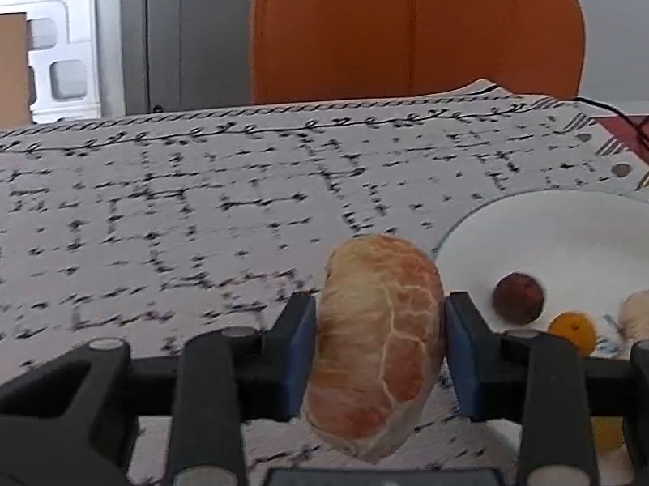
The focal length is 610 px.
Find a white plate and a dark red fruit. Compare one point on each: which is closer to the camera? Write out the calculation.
White plate: at (593, 249), depth: about 32.0 cm
Dark red fruit: at (517, 296), depth: about 27.5 cm
Depths: 27.5 < 32.0
Closer: dark red fruit
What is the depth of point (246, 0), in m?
1.584
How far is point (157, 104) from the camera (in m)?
1.630
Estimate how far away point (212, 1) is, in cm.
154.9
